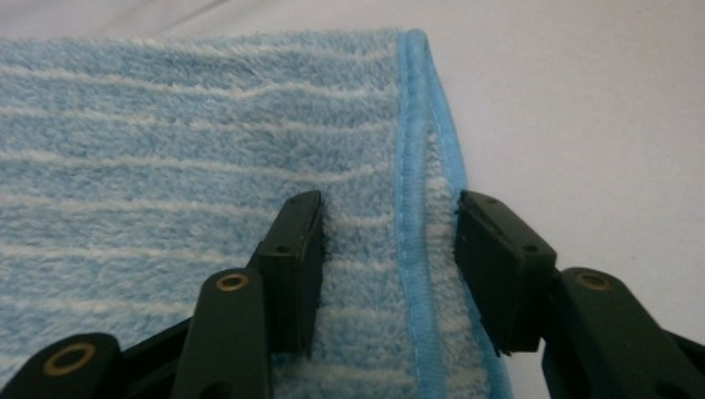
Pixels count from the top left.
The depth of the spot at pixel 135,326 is 89 millimetres.
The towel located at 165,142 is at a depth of 123 millimetres.
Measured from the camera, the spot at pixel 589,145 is 133 millimetres away.
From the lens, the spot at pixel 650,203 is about 124 millimetres away.
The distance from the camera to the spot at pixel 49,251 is 93 millimetres.
